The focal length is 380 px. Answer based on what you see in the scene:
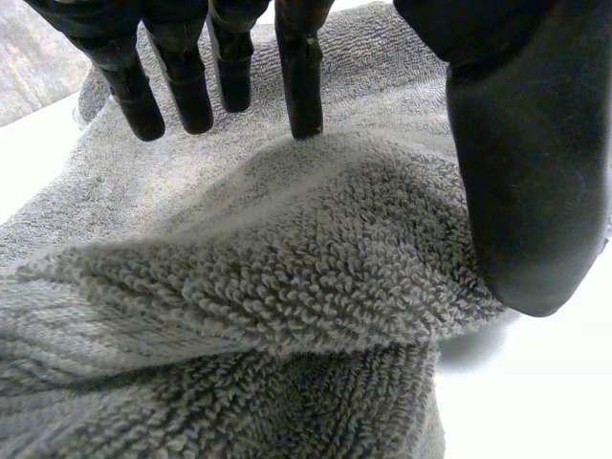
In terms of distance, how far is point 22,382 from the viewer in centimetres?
7.4

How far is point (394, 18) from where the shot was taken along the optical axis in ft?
0.830

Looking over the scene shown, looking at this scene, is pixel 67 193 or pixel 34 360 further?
pixel 67 193

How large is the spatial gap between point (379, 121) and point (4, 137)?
1.866 ft

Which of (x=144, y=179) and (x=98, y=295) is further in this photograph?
(x=144, y=179)

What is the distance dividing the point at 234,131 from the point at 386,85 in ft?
0.359

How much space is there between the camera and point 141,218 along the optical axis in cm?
20.9

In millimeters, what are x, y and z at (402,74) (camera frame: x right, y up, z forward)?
(65, 109, 257)

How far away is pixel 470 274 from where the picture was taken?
104mm

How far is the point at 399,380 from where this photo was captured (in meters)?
0.094

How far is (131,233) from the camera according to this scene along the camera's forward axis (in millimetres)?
199

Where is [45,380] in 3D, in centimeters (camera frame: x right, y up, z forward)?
(-5.3, -3.0, 7.5)

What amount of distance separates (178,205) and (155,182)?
4.5 centimetres

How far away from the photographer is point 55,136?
0.473m

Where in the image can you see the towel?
(287,287)

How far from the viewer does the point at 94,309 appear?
0.081 meters

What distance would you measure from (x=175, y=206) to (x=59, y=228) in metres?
0.064

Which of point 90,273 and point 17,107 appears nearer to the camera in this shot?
point 90,273
